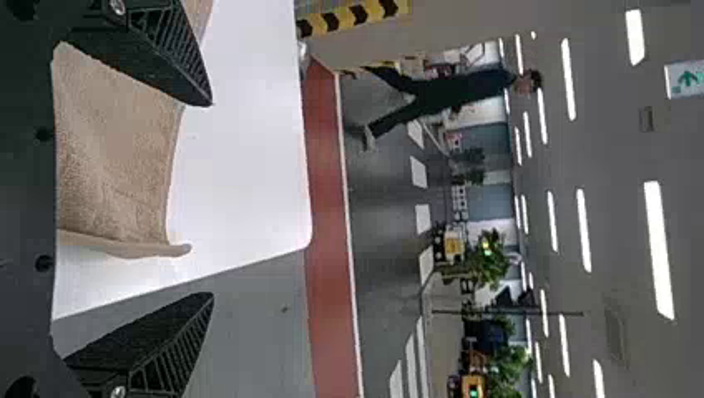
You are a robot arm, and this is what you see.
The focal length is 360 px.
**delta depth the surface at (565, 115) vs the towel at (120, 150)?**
Approximately 20 feet.

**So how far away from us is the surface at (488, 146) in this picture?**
Approximately 36 feet.

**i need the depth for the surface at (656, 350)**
Approximately 12 feet.

